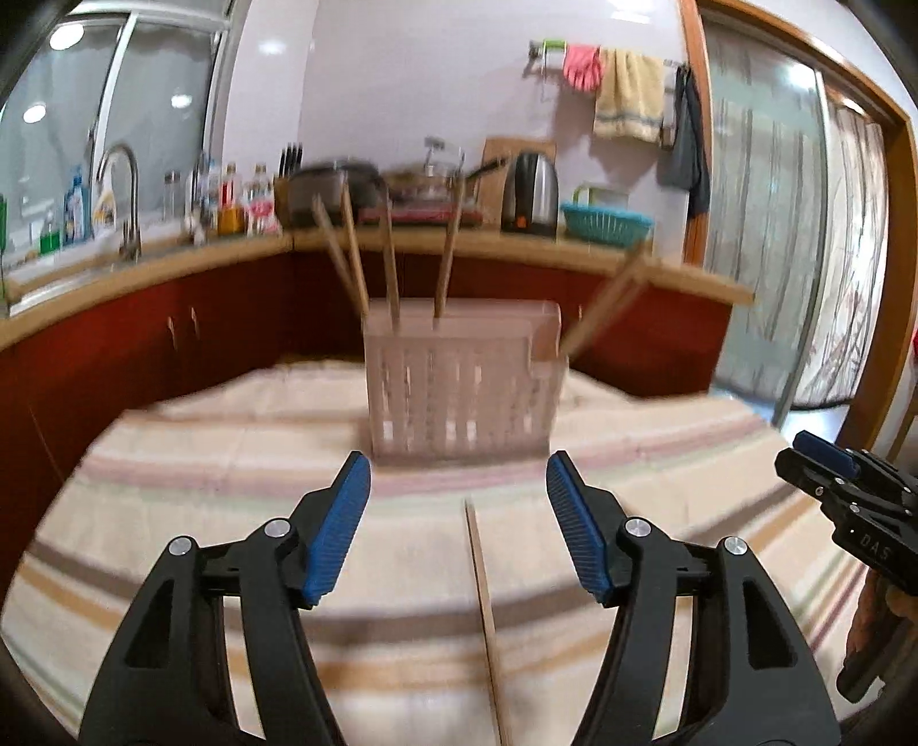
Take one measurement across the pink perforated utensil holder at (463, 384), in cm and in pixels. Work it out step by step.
Actual size ≈ 17.6 cm
Edge pixels: (367, 381), (563, 376)
Apparent size = √((563 − 367)² + (381 − 376)²) = 196 px
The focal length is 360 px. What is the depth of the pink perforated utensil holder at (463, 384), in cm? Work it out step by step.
Distance = focal length × actual size / apparent size = 360 × 17.6 / 196 = 32.3 cm
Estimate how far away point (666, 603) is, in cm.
5.0
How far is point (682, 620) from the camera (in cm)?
17.5
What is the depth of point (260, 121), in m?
1.079
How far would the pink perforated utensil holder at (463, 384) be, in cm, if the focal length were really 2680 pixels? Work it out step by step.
Distance = focal length × actual size / apparent size = 2680 × 17.6 / 196 = 240.7 cm
